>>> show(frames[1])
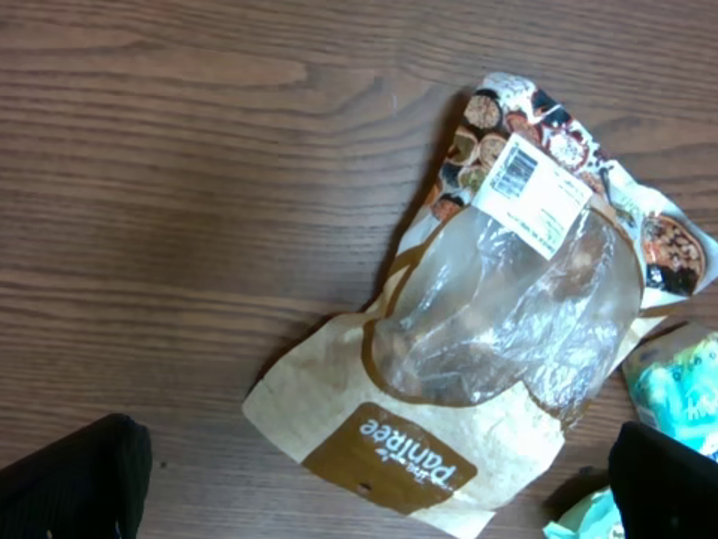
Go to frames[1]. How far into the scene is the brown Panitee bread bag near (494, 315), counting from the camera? 8.6 in
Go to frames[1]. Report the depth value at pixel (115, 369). 10.2 in
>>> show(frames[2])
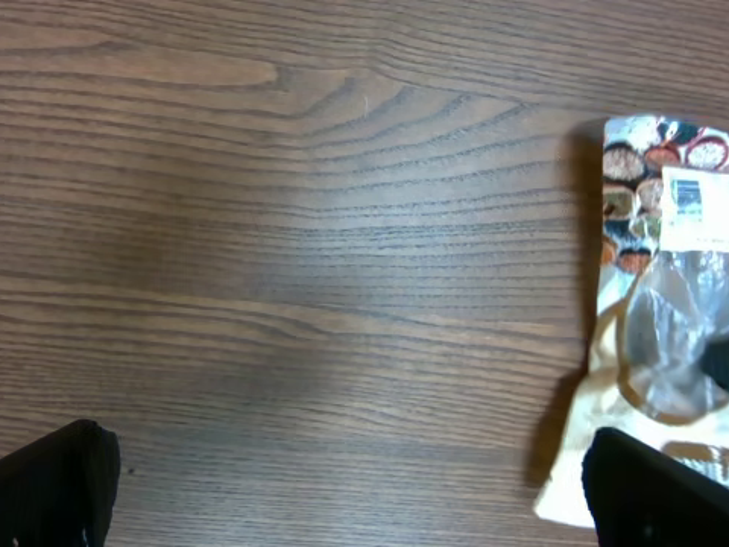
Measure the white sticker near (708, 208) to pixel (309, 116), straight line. 8.4 in
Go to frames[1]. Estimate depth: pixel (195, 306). 10.2 in
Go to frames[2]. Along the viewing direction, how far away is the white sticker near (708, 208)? 10.2 in
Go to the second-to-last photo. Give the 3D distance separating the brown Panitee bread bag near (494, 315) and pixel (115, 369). 7.7 in
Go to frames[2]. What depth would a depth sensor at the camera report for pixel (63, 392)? 9.8 in
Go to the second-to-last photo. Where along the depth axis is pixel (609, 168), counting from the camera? 8.9 in
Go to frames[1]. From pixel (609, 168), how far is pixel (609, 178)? 0.2 in
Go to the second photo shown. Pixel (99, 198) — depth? 9.6 in
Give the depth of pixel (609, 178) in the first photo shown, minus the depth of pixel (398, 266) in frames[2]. -1.6 in
